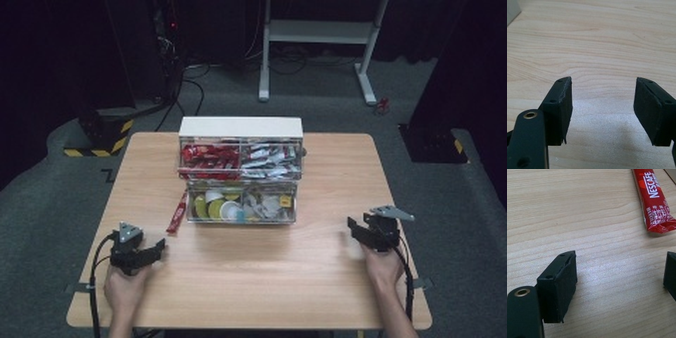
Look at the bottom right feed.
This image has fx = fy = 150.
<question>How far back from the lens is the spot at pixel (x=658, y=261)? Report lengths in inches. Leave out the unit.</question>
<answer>4.4</answer>
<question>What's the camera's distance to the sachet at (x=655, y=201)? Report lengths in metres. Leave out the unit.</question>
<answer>0.126</answer>
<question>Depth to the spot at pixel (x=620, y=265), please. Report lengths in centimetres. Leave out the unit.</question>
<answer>11.2</answer>
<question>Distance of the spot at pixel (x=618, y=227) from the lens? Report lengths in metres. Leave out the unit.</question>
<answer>0.131</answer>
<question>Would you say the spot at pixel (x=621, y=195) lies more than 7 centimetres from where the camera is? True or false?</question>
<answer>True</answer>
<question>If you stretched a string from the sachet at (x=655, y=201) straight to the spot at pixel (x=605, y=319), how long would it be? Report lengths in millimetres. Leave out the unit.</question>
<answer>103</answer>
